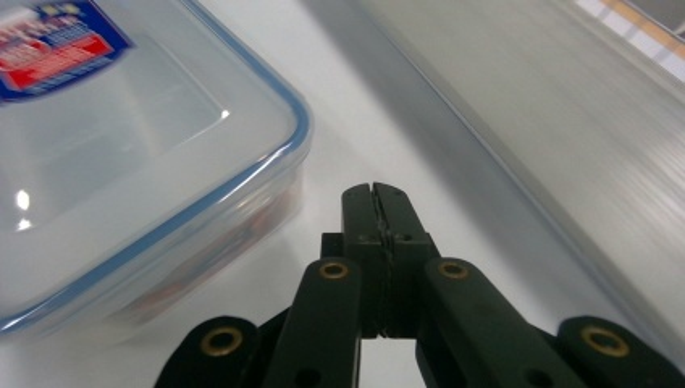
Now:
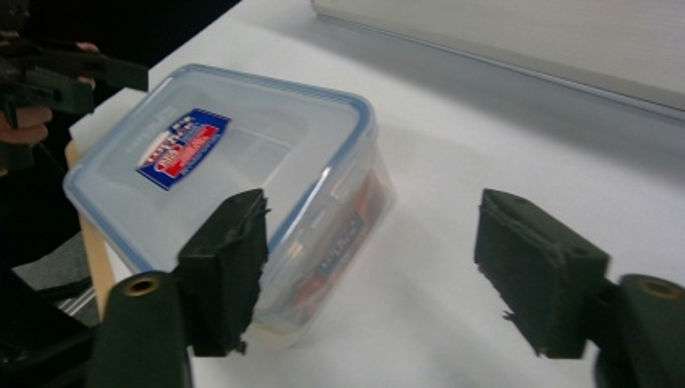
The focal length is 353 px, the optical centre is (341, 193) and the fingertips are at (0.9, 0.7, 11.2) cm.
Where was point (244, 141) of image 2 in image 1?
[140, 88]
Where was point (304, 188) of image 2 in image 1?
[199, 191]
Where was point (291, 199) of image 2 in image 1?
[178, 197]
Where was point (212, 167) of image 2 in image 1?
[80, 103]
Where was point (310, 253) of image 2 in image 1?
[176, 267]
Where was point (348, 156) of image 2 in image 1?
[263, 174]
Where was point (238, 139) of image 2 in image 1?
[132, 79]
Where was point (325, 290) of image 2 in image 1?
[181, 294]
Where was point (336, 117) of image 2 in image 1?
[271, 113]
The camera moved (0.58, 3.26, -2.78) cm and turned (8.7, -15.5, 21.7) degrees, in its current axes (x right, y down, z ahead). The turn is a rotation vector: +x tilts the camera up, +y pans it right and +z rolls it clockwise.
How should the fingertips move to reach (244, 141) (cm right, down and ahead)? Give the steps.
In image 1: (140, 88)
Lens distortion: small
Without the rotation = (140, 88) rotated by (-8.7, 15.5, -21.7) degrees = (241, 206)
Shift in y = 206 − 141 = 65 px
Pixels from centre = 206 − 193 = 13 px
Depth = (focal length × move down − pixels from centre × move ahead) ÷ shift = (353 × 3.26 − 13 × (-2.78)) ÷ 65 = (1150.78 − (-36.14)) ÷ 65 = 1186.92 ÷ 65 = 18.3 cm
Right of the camera = (x − centre x) × depth ÷ focal length = (244 − 341) × 18.3 ÷ 353 = -5.0 cm
Down from the camera = (y − centre y) × depth ÷ focal length = (141 − 193) × 18.3 ÷ 353 = -2.7 cm
From the fingertips = (right, down, depth) − fingertips = (-5.0, -2.7, 18.3) − (0.9, 0.7, 11.2) = (-5.9, -3.4, 7.1) cm
Between the fingers? no
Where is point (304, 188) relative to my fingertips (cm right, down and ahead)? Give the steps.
In image 1: (199, 191)
Lens distortion: small
Without the rotation = (199, 191) rotated by (-8.7, 15.5, -21.7) degrees = (316, 276)
Shift in y = 276 − 188 = 88 px
Pixels from centre = 276 − 193 = 83 px
Depth = (focal length × move down − pixels from centre × move ahead) ÷ shift = (353 × 3.26 − 83 × (-2.78)) ÷ 88 = (1150.78 − (-230.74)) ÷ 88 = 1381.52 ÷ 88 = 15.7 cm
Right of the camera = (x − centre x) × depth ÷ focal length = (304 − 341) × 15.7 ÷ 353 = -1.6 cm
Down from the camera = (y − centre y) × depth ÷ focal length = (188 − 193) × 15.7 ÷ 353 = -0.2 cm
From the fingertips = (right, down, depth) − fingertips = (-1.6, -0.2, 15.7) − (0.9, 0.7, 11.2) = (-2.5, -0.9, 4.5) cm
Between the fingers? no
